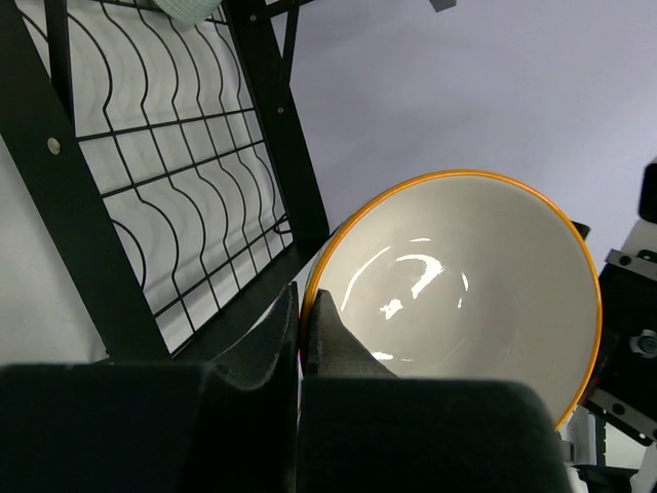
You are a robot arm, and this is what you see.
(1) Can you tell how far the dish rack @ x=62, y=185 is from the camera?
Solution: 0.206 metres
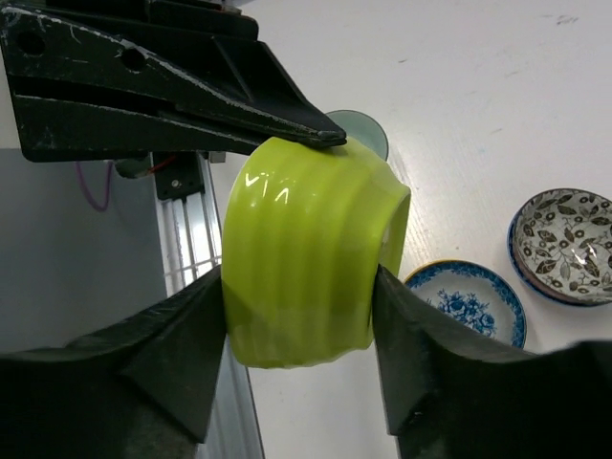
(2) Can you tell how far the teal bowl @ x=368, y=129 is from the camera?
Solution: 0.455 metres
